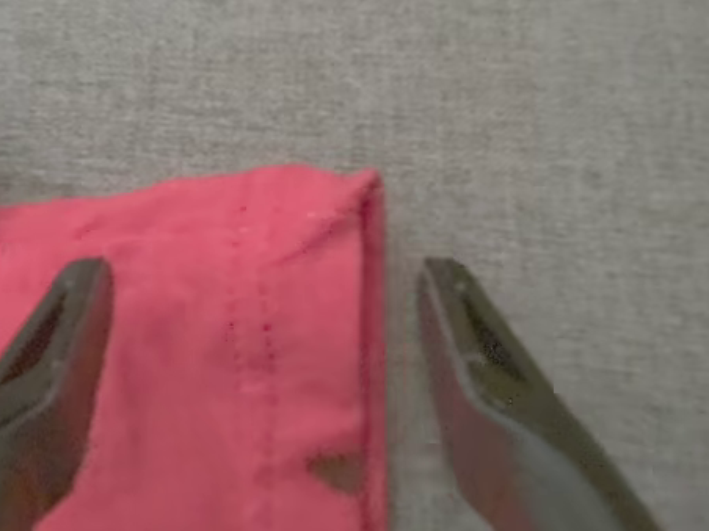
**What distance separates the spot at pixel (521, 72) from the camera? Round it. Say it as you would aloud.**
five inches

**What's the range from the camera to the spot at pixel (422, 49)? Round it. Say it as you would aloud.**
five inches

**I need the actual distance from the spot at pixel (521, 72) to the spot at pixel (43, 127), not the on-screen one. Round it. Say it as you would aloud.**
three inches

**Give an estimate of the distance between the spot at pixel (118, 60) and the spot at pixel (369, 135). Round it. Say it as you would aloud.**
two inches

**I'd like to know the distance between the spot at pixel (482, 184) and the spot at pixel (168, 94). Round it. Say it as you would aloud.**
two inches

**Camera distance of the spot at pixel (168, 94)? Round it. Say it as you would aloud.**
five inches

